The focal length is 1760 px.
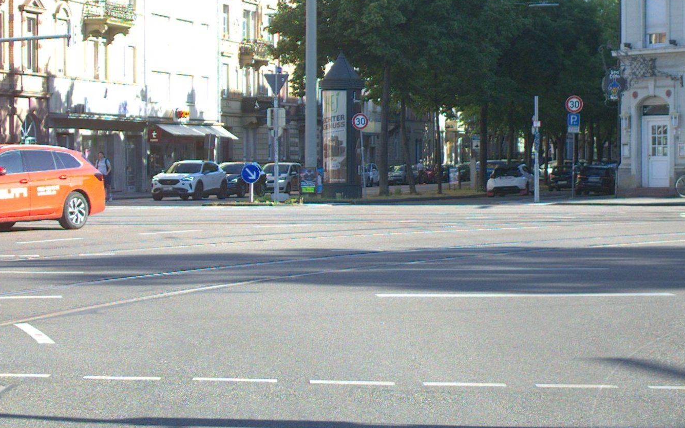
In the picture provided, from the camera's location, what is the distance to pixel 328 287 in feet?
58.2

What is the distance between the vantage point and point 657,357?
12.6 m

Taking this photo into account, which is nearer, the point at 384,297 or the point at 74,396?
the point at 74,396

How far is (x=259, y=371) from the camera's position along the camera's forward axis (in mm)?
11362

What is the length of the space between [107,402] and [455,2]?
59174mm

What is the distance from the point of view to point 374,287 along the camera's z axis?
1780 centimetres

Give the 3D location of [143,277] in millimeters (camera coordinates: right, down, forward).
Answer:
(-2149, 680, 19007)

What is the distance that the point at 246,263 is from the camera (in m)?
21.3

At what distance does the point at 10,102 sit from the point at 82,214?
42815mm

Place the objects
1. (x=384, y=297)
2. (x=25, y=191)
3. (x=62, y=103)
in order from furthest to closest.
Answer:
(x=62, y=103), (x=25, y=191), (x=384, y=297)

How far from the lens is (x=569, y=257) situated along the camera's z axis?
22.7 m

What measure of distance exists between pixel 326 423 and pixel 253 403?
0.81m

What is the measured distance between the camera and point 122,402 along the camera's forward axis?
1007 cm

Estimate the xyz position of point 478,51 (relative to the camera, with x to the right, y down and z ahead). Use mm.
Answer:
(5394, -6409, 69838)

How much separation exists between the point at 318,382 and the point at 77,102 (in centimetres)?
6765

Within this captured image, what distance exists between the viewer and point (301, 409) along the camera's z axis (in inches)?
389

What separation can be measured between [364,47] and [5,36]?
48.1 feet

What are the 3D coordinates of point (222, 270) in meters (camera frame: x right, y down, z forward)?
(-1.35, 0.64, 19.81)

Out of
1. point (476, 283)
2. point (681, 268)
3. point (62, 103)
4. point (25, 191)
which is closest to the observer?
point (476, 283)

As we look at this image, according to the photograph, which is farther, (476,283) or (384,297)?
(476,283)

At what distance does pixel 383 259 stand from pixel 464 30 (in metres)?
47.7

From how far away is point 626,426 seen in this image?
9543mm
